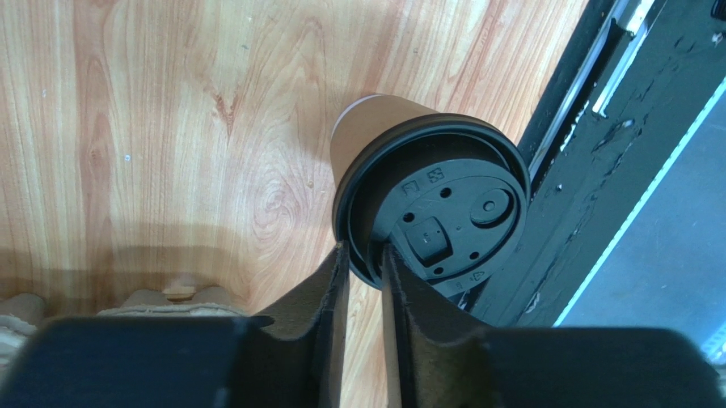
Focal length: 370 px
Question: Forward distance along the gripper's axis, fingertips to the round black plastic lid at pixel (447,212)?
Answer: 0.4 in.

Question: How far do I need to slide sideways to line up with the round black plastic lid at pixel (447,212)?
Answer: 1.2 in right to line up with the round black plastic lid at pixel (447,212).

